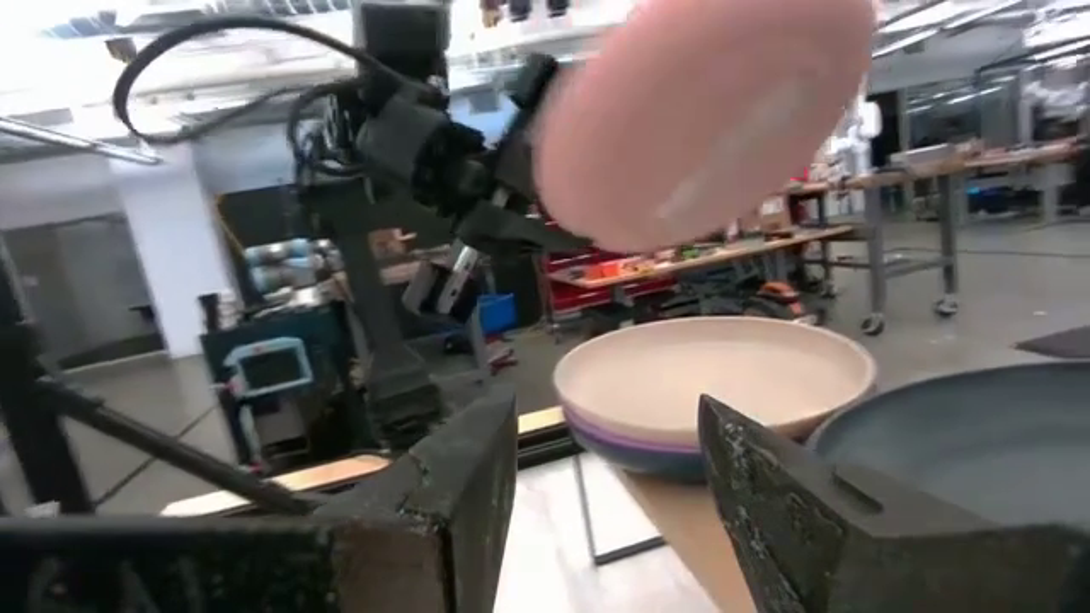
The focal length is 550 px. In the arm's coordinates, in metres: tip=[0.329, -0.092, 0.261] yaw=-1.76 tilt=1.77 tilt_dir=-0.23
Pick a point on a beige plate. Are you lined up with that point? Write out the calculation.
Beige plate: at (716, 378)
Where the gripper would land if lowered straight down: below the image
Gap right in the image ~ 0.105 m
Gap up in the image ~ 0.318 m
Image right, in the arm's axes = (cos(yaw), sin(yaw)) = (cos(-1.76), sin(-1.76)) = (-0.188, -0.982)
Image up, in the arm's axes = (-sin(yaw), cos(yaw)) = (0.982, -0.188)
Move = gap right * image right + gap up * image up = 0.105 * (-0.188, -0.982) + 0.318 * (0.982, -0.188) = (0.293, -0.163) m
Target = tip + move = (0.329, -0.092) + (0.293, -0.163) = (0.622, -0.255) m
Length of the move = sqrt(0.293**2 + (-0.163)**2) = 0.335 m
Lined up (within 0.02 m)? 0.335 >= 0.02, so no
